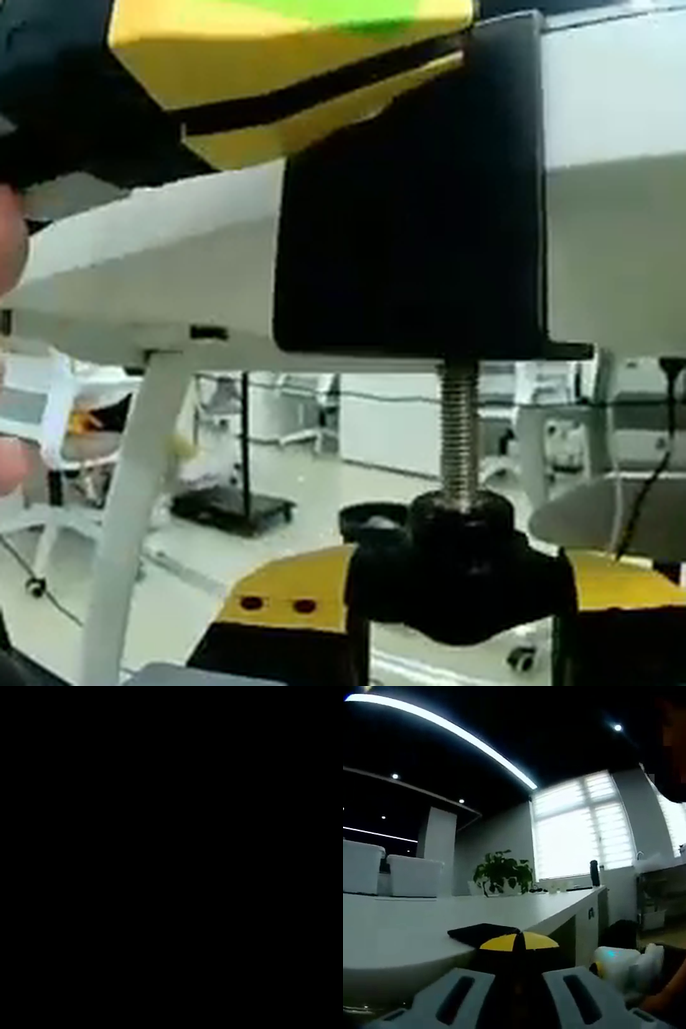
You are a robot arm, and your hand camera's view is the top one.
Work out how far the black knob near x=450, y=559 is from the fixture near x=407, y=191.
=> 2.6 in
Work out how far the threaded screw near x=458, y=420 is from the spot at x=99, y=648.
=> 28.0 in
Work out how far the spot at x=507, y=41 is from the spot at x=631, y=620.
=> 3.8 in
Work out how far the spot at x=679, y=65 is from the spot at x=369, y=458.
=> 124.4 in
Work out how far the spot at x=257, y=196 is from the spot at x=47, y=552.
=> 63.6 in
